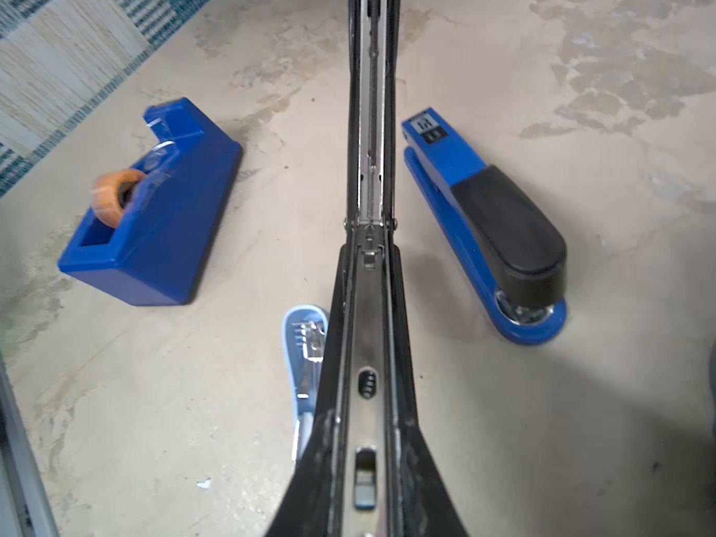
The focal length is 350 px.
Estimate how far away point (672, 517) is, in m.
0.136
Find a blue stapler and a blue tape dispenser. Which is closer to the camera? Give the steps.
Blue stapler: at (480, 218), depth ≈ 16.0 cm
Blue tape dispenser: at (153, 213), depth ≈ 24.3 cm
Comparison: 16.0 < 24.3
Answer: blue stapler
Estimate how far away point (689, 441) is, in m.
0.144
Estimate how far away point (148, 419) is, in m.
0.233
